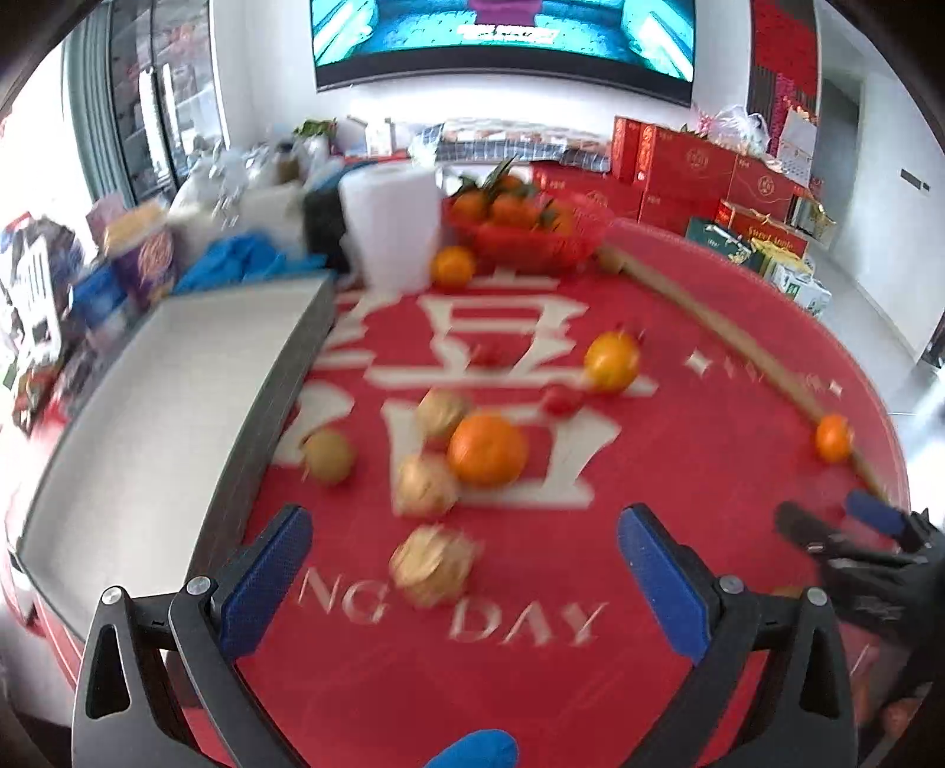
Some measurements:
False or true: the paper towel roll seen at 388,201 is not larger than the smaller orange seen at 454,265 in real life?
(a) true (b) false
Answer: (b) false
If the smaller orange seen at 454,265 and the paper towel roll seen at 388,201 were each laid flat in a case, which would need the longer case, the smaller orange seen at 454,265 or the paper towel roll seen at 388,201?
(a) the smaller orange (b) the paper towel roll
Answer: (b) the paper towel roll
